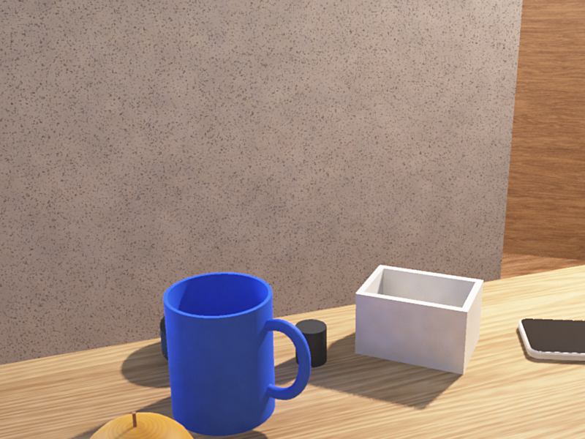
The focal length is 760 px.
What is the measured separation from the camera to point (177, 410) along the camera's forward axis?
0.613m

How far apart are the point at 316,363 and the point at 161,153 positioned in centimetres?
41.0

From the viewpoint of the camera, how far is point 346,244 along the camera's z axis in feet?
3.674

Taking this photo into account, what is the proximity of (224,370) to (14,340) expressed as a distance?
0.523 m

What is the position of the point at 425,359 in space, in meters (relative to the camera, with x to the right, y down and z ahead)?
(0.122, 0.128, 0.693)

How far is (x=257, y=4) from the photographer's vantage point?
968mm

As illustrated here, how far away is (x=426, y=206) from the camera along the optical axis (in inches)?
45.13

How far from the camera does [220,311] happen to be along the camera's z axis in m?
0.657

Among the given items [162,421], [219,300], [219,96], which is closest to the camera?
[162,421]

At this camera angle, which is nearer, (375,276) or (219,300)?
(219,300)

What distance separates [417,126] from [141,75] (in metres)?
0.403

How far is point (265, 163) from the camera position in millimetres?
1038

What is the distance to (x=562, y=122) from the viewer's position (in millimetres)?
2748

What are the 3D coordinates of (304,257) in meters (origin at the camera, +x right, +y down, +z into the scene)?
(0.018, 0.056, 1.103)

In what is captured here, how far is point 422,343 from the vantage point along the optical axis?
0.689m

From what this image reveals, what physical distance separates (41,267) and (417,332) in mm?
528

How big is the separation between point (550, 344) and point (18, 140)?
650 mm

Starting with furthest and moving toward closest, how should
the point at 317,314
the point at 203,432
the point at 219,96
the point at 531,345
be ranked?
the point at 219,96 → the point at 317,314 → the point at 531,345 → the point at 203,432

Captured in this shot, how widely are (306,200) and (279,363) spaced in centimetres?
40.4

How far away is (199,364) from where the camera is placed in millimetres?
581

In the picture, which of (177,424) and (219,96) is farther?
(219,96)

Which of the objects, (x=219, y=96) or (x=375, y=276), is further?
(x=219, y=96)

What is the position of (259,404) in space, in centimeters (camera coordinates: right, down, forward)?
(-2.6, 14.9, 60.7)
